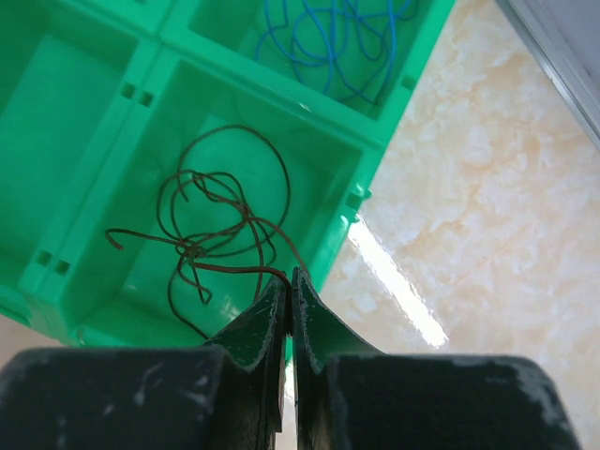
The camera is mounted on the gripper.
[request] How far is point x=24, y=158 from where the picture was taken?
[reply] Roughly 243 millimetres from the viewpoint.
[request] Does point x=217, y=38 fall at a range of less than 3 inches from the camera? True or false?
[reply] false
